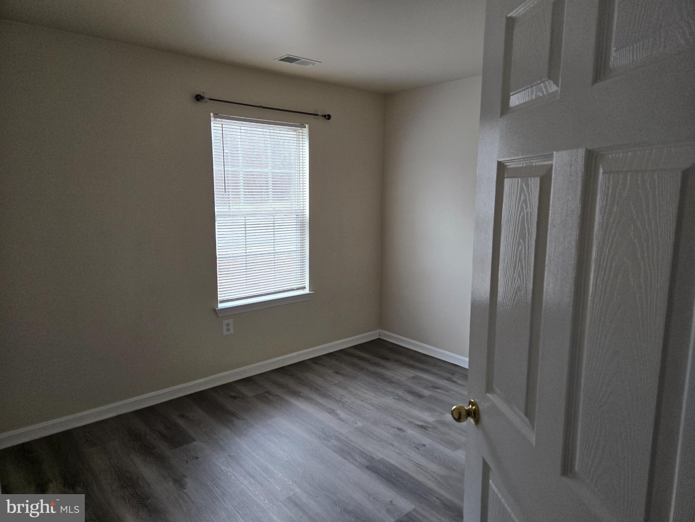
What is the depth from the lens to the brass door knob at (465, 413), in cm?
126.6
